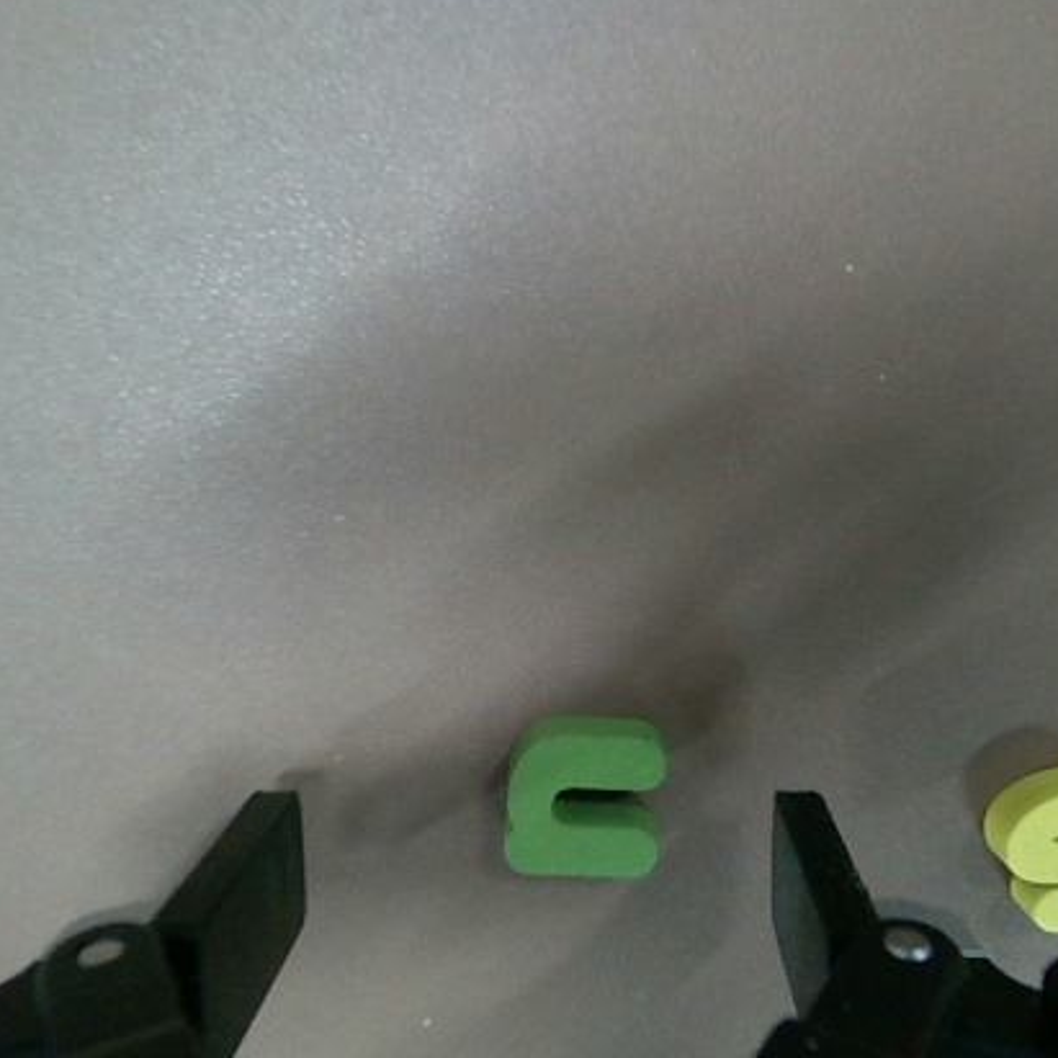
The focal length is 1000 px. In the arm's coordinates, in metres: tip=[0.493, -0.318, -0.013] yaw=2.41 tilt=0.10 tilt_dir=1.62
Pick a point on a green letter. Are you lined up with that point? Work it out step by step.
Green letter: at (585, 796)
Going straight down, the gripper lands at: (537, 828)
Gap right in the picture ~ 0.008 m
Gap up in the picture ~ 0.007 m
Picture right, in the arm's axes = (cos(yaw), sin(yaw)) = (cos(2.41), sin(2.41)) = (-0.744, 0.668)
Picture up, in the arm's axes = (-sin(yaw), cos(yaw)) = (-0.668, -0.744)
Move = gap right * picture right + gap up * picture up = 0.008 * (-0.744, 0.668) + 0.007 * (-0.668, -0.744) = (-0.011, 0.000) m
Target = tip + move = (0.493, -0.318) + (-0.011, 0.000) = (0.482, -0.318) m
Length of the move = sqrt((-0.011)**2 + 0.000**2) = 0.011 m
Lined up (within 0.02 m)? 0.011 < 0.02, so yes
